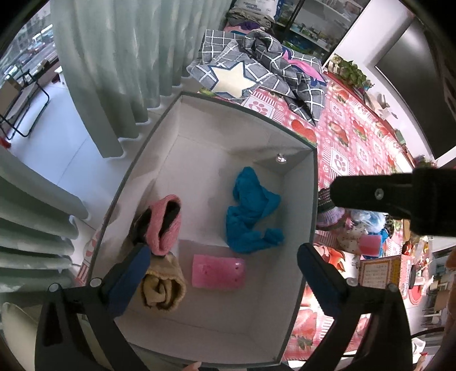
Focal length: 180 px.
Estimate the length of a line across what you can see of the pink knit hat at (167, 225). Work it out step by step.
Physical span ≈ 3.5 cm
Endpoints: (149, 222), (180, 227)
Span in pixels = √((180 - 149)² + (227 - 222)²) = 31 px
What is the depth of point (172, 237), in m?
0.185
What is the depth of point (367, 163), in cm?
41.8
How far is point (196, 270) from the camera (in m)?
0.201
